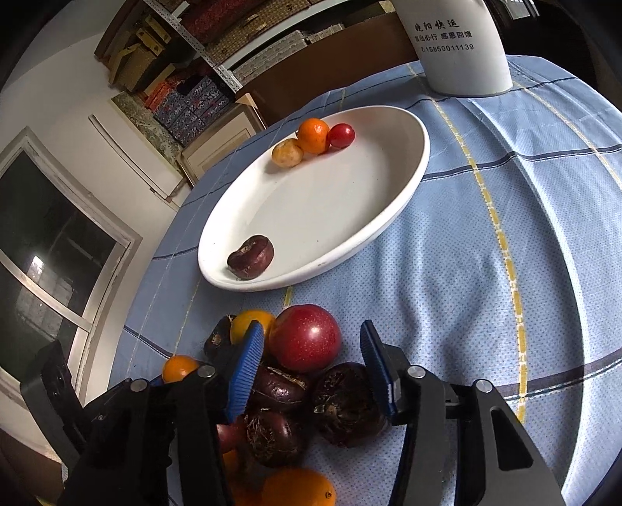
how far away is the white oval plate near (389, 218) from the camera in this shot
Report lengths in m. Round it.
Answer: The depth is 0.13m.
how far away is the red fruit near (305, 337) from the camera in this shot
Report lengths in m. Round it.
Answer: The depth is 0.12m.
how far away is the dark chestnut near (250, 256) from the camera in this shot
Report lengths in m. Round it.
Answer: The depth is 0.18m.
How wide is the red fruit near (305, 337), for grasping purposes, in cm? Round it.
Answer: That'd be about 4cm.
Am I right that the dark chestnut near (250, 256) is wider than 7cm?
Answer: no
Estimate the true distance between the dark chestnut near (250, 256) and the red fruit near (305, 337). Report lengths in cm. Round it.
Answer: Close to 9cm.
